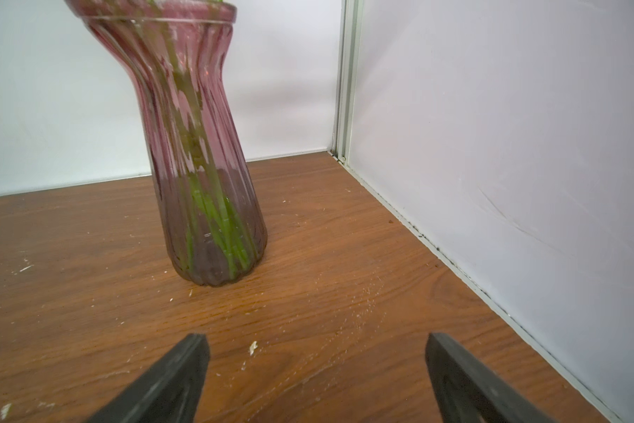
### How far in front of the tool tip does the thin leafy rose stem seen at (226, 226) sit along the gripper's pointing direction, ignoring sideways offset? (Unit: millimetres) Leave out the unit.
131

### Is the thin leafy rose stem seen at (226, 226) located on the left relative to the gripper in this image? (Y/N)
Y

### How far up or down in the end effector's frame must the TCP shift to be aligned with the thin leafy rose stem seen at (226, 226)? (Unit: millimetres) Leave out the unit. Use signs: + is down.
24

